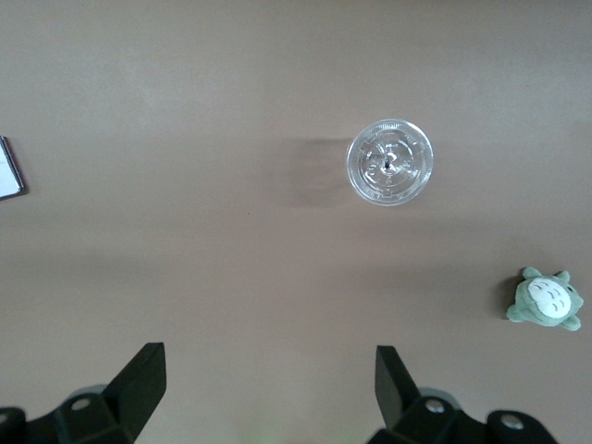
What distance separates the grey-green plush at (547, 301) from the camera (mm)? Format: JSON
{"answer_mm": 542}
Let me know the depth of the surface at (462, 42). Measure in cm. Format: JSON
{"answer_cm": 51.2}
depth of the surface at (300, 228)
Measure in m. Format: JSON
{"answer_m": 0.573}
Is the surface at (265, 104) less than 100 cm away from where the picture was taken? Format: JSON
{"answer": true}
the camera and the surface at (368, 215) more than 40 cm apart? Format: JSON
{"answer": true}
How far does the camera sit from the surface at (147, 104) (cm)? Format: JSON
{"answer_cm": 52.6}
